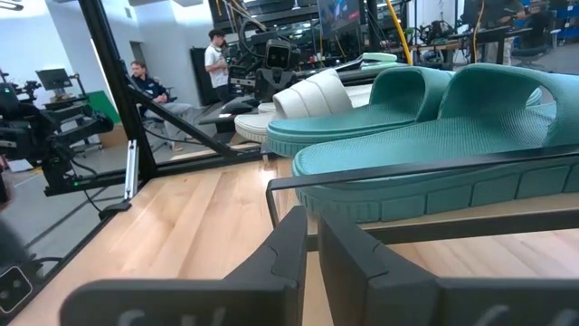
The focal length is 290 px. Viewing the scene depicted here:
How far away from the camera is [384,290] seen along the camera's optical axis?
0.054m

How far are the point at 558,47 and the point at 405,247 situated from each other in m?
7.033

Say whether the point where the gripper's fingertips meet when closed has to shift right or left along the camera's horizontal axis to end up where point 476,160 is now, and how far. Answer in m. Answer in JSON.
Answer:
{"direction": "right", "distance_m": 0.087}

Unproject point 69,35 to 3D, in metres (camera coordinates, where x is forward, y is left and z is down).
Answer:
(4.554, 3.455, -2.045)

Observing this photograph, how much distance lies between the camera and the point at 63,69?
4.452 m

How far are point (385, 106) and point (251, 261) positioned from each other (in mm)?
259

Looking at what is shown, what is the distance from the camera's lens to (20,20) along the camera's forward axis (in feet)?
13.613

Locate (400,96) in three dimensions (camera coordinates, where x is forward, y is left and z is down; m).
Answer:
(0.290, -0.114, -0.068)

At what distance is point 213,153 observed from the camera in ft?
2.624

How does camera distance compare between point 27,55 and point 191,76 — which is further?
point 191,76

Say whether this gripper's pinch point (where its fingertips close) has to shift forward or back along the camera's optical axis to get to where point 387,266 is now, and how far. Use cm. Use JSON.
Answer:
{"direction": "back", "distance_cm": 4.8}

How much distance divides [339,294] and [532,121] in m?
0.204

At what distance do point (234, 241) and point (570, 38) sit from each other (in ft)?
23.778

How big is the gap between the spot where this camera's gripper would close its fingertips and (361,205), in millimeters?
58

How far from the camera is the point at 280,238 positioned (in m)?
0.076

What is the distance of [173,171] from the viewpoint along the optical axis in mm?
769

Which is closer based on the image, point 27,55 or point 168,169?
point 168,169

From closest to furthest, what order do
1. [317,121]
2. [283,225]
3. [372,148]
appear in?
[283,225], [372,148], [317,121]

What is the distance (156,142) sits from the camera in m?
0.826

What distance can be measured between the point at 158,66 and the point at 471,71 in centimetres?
611.8

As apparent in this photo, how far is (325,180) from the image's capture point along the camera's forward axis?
15.6 cm

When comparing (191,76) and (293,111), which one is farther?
(191,76)

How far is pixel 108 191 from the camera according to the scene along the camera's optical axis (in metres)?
0.795

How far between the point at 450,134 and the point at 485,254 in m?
0.201

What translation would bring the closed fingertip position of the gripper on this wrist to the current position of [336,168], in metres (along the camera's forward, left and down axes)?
(0.072, -0.020, -0.016)

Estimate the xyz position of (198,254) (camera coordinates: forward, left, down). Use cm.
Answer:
(41.5, 12.7, 12.8)

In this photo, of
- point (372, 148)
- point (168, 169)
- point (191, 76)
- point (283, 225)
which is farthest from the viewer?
point (191, 76)
